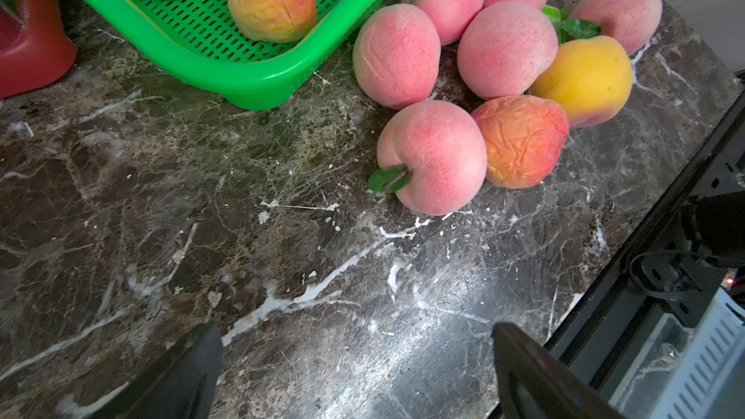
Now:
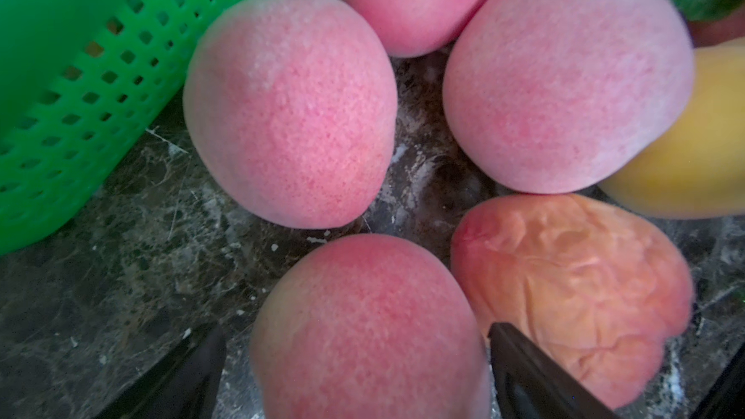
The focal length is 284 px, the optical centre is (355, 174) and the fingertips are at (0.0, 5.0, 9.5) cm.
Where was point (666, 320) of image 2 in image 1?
[553, 123]
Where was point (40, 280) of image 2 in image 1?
[263, 132]
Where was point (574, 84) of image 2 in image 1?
[509, 37]
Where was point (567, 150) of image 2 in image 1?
[510, 64]
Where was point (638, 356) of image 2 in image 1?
[544, 136]
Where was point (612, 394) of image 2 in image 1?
[536, 155]
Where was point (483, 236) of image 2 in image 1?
[479, 114]
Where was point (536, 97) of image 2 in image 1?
[496, 43]
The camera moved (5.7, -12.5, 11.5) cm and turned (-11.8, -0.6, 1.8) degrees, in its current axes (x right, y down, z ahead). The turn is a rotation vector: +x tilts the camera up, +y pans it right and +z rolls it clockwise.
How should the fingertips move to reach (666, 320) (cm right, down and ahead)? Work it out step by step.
Match in image 1: (553, 123)
Lens distortion: small
With the camera's turn undone = (553, 123) rotated by (11.8, 0.6, -1.8) degrees = (568, 52)
Shift in y = 52 - 320 = -268 px
Pixels from centre = 52 - 174 = -122 px
Depth = (focal length * move down - pixels from centre * move ahead) / shift = (284 * (-12.5) - (-122) * 11.5) / (-268) = (-3550 - (-1403)) / (-268) = -2147 / (-268) = 8.0 cm
Right of the camera ≈ 8.8 cm
Down from the camera ≈ 3.9 cm
From the fingertips = (right, down, depth) - fingertips = (8.8, 3.9, 8.0) - (0.0, 5.0, 9.5) = (8.8, -1.1, -1.5) cm
Would closing now pinch that exact spot? no
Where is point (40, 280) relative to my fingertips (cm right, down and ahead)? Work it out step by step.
Match in image 1: (263, 132)
Lens distortion: small
With the camera's turn undone = (263, 132) rotated by (11.8, 0.6, -1.8) degrees = (259, 73)
Shift in x = 259 - 40 = 219 px
Pixels from centre = 259 - 355 = -96 px
Depth = (focal length * move right - pixels from centre * move ahead) / shift = (284 * 5.7 - (-96) * 11.5) / 219 = (1618.8 - (-1104)) / 219 = 2722.8 / 219 = 12.4 cm
Right of the camera ≈ -13.8 cm
Down from the camera ≈ 4.4 cm
From the fingertips = (right, down, depth) - fingertips = (-13.8, 4.4, 12.4) - (0.0, 5.0, 9.5) = (-13.8, -0.6, 2.9) cm
Would closing now pinch that exact spot? no
